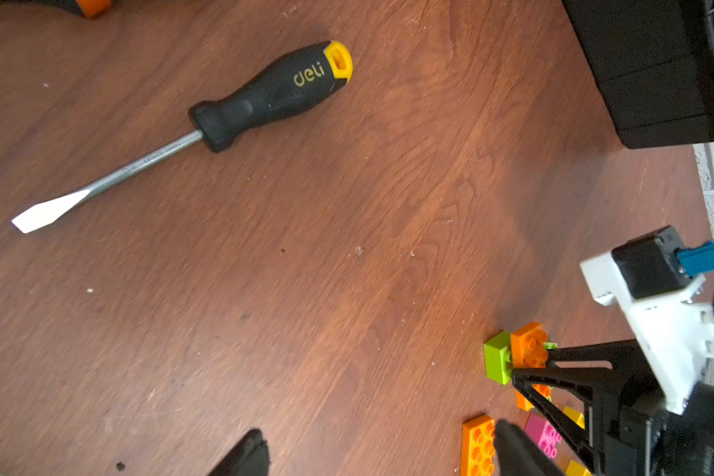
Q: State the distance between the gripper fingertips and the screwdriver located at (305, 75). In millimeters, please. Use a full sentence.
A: The gap between the jaw tips and the screwdriver located at (305, 75) is about 158 millimeters.
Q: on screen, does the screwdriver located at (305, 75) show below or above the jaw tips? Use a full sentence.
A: In the photo, the screwdriver located at (305, 75) is above the jaw tips.
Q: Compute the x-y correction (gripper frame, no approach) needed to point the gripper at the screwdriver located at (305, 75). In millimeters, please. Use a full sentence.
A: To line the gripper up with the screwdriver located at (305, 75) in its own frame, it should move 42 millimeters to the left and 89 millimeters up.
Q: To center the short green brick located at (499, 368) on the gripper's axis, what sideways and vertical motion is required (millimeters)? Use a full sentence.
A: Aligning the claw with the short green brick located at (499, 368) in the end effector's frame takes 100 millimeters to the right and 128 millimeters down.
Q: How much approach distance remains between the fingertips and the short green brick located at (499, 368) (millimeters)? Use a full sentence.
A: The along-axis distance from the fingertips to the short green brick located at (499, 368) works out to 149 millimeters.
